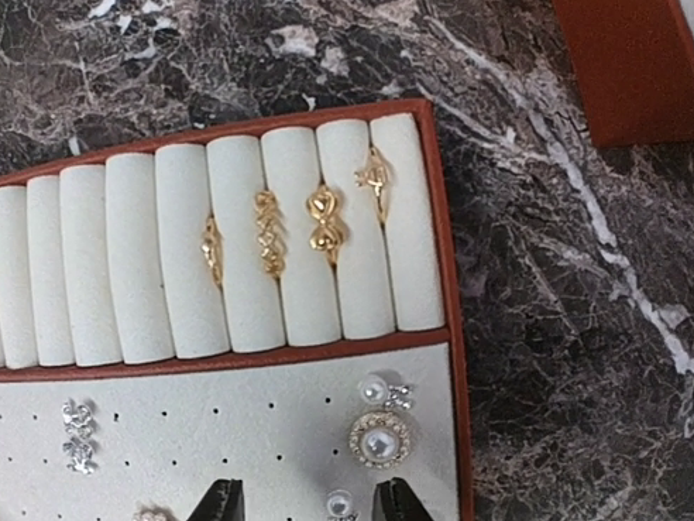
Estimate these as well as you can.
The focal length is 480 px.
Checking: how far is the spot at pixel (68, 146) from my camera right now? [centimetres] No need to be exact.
14 centimetres

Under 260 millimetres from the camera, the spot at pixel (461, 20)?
yes

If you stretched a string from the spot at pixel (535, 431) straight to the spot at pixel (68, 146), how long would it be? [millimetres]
180 millimetres

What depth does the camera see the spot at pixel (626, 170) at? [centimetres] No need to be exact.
14 centimetres

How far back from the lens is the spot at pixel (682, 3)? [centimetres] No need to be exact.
8 centimetres

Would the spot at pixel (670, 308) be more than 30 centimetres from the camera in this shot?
no

